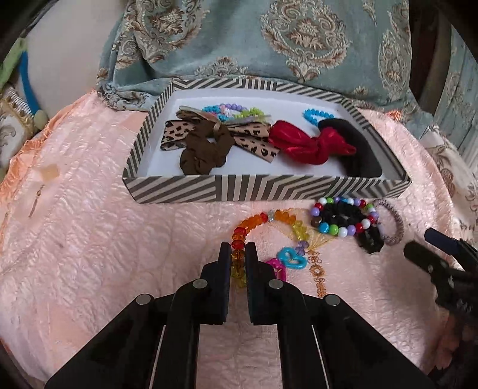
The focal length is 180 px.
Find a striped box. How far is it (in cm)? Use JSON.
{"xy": [179, 188], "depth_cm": 14.0}
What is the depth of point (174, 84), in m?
0.252
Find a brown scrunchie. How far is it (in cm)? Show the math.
Location: (201, 156)
Edge pixels: (185, 144), (226, 155)
Size in pixels = sqrt((226 - 185)^2 + (155 - 144)^2) = 42 px
Actual size ≈ 4.4 cm
Depth = focal length * actual size / size in pixels = 180 * 4.4 / 42 = 18.9 cm
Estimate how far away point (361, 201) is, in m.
0.171
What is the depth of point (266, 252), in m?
0.139
